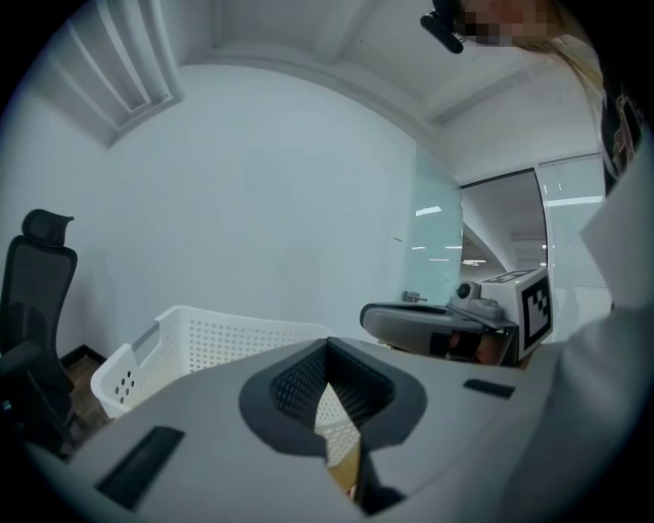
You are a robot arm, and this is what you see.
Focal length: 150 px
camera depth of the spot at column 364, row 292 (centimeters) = 102.4
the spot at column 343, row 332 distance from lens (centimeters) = 98.3
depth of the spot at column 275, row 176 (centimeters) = 79.6
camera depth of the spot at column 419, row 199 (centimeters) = 119.0
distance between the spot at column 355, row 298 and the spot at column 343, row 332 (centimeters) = 24.4
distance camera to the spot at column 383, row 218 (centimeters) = 106.6
